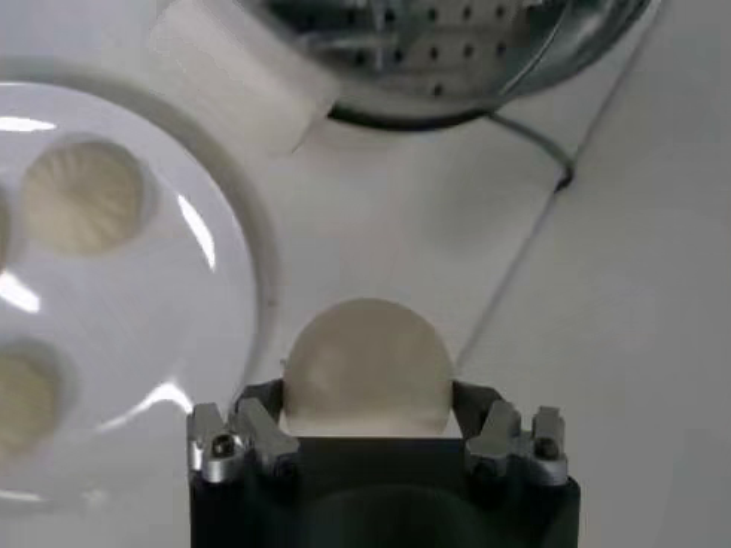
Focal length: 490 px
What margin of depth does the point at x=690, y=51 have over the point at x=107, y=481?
about 3.5 inches
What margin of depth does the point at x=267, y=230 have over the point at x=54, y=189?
about 2.9 inches
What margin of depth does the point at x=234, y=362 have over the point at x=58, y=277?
about 2.3 inches
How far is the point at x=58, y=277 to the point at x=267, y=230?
about 7.0 inches
